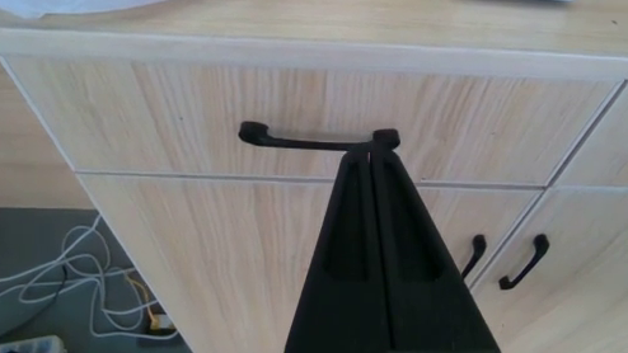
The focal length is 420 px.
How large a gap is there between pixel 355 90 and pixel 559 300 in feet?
1.729

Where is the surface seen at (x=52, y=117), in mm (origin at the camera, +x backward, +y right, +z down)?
(-331, -197, -45)

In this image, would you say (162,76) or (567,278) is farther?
(567,278)

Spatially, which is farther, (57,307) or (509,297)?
(57,307)

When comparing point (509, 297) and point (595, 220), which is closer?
point (595, 220)

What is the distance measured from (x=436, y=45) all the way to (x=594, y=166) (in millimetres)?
211

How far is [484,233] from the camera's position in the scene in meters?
0.456

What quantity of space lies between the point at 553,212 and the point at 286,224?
281 mm

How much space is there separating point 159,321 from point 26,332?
1.066 feet

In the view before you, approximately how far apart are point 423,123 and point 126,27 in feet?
0.720

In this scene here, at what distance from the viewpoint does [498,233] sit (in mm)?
456

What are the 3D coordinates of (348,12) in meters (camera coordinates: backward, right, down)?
(-0.291, 0.026, -0.115)

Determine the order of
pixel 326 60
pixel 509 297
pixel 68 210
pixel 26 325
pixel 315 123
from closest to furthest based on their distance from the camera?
pixel 326 60 < pixel 315 123 < pixel 509 297 < pixel 26 325 < pixel 68 210

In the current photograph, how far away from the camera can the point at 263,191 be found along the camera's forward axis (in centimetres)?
40.0

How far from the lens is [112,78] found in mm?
297

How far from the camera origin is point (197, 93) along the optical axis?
30.6cm

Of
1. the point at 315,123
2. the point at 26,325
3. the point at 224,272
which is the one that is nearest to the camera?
the point at 315,123

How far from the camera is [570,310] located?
2.110ft

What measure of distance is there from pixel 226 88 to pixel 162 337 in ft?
3.207

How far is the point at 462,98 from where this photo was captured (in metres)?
0.303

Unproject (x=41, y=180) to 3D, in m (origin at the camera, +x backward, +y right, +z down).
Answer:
(-1.214, -0.751, 0.012)

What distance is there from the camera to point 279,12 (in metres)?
0.289

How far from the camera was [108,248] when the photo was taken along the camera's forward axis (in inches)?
48.68
